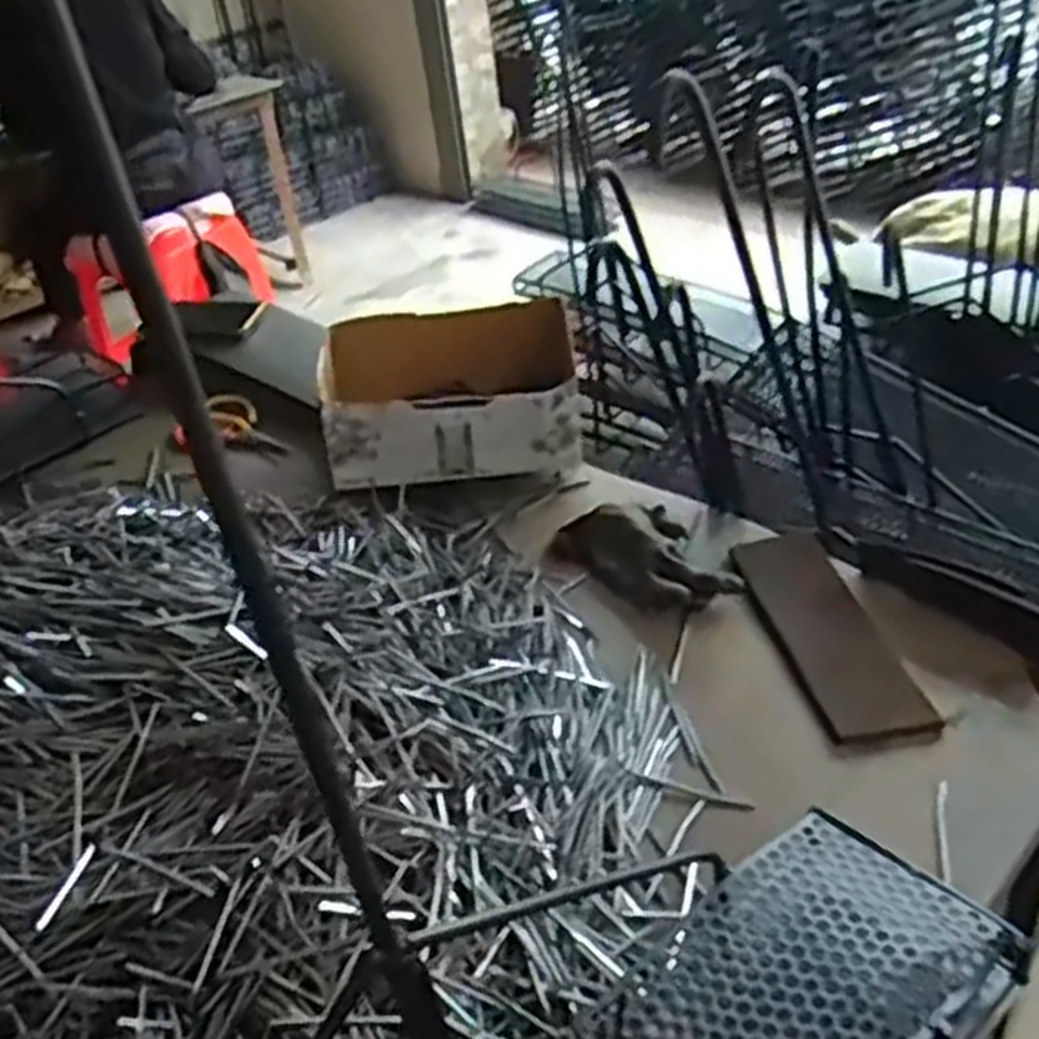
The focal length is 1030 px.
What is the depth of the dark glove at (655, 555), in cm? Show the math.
Edges: (597, 507), (738, 594)
True size ≈ 15.8 cm
Size in pixels = √((738 − 597)² + (594 − 507)²) = 166 px
Depth = focal length × true size ÷ size in pixels = 1030 × 15.8 ÷ 166 = 98.0 cm
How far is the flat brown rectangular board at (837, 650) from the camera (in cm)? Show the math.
Edges: (755, 541), (894, 737)
True size ≈ 20.9 cm
Size in pixels = √((894 − 755)² + (737 − 541)²) = 240 px
Depth = focal length × true size ÷ size in pixels = 1030 × 20.9 ÷ 240 = 89.7 cm
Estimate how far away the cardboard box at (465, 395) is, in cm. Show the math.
Edges: (320, 410), (577, 386)
True size ≈ 28.8 cm
Size in pixels = √((577 − 320)² + (410 − 386)²) = 258 px
Depth = focal length × true size ÷ size in pixels = 1030 × 28.8 ÷ 258 = 115.0 cm
